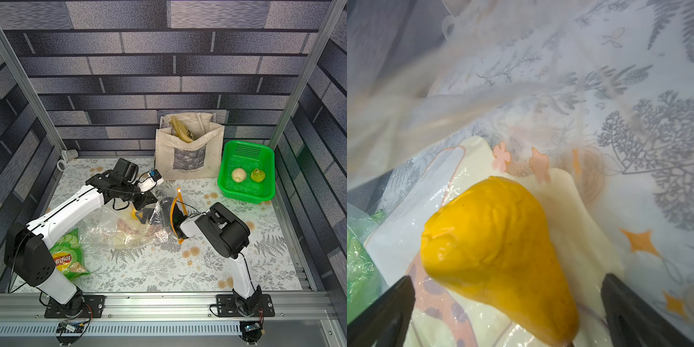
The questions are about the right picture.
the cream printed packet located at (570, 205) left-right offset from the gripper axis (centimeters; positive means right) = +4
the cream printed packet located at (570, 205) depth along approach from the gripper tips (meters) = 0.04
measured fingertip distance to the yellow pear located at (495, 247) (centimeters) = 3
